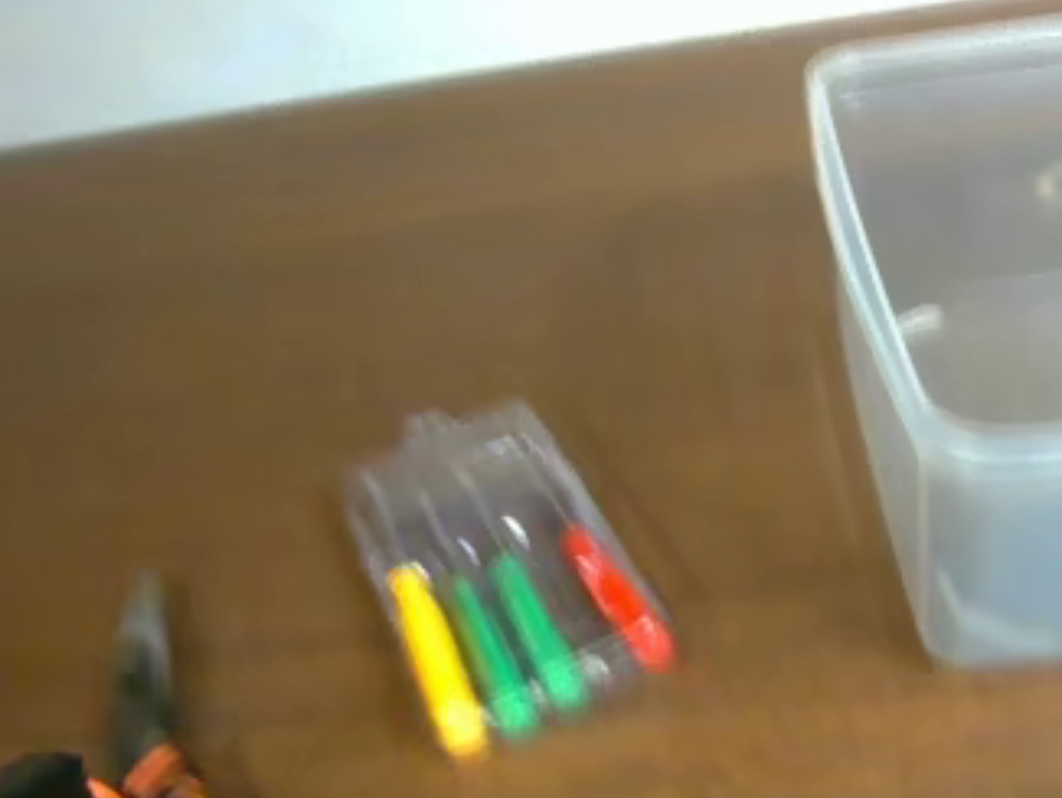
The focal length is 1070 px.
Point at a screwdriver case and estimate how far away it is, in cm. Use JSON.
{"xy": [527, 619], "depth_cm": 31.6}
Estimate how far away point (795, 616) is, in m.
0.310
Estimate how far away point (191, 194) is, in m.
0.551
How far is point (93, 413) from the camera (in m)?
0.428
